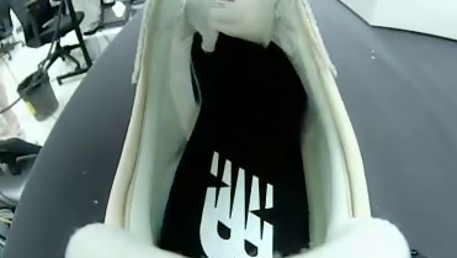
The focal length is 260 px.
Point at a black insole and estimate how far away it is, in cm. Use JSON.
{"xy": [244, 141], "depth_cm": 13.0}
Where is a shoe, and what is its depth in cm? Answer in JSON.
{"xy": [230, 163], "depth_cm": 12.1}
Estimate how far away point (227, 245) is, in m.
0.10
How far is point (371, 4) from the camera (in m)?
0.34
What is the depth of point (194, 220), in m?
0.10
